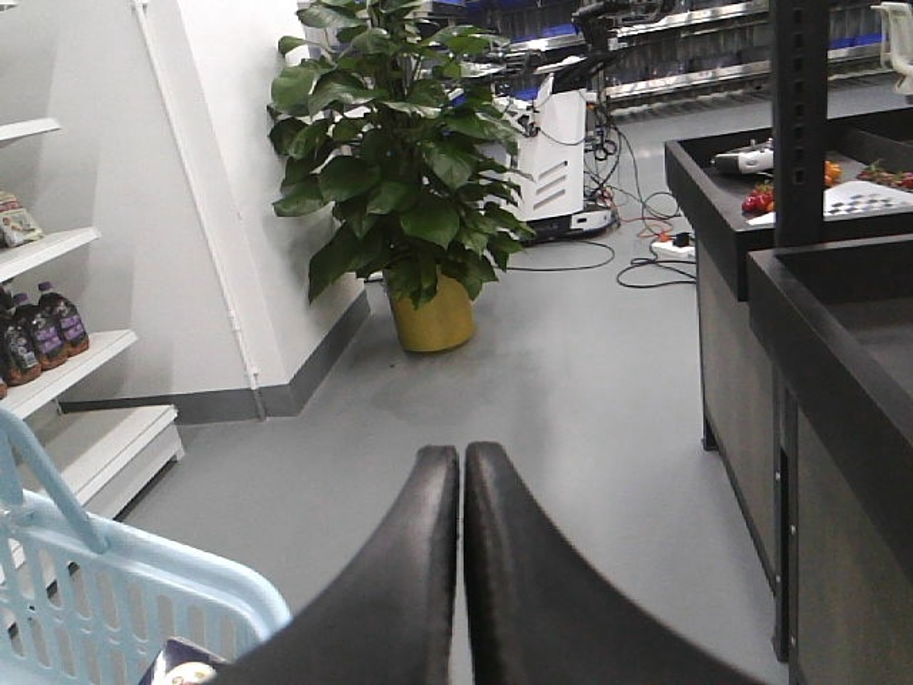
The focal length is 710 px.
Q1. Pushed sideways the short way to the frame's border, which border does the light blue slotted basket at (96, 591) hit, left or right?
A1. Left.

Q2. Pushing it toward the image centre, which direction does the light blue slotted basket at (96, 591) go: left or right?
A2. Right.

